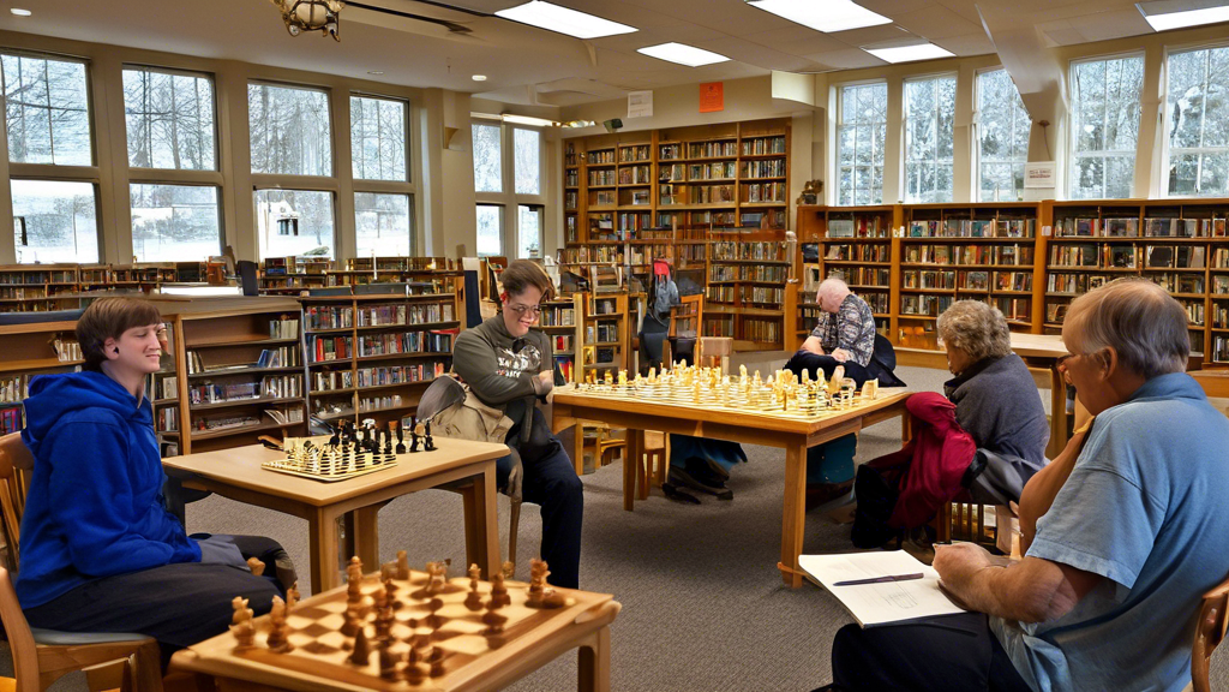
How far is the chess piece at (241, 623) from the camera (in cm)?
159.0
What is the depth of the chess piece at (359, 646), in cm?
150.4
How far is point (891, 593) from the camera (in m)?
2.049
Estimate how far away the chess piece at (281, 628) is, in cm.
158.3
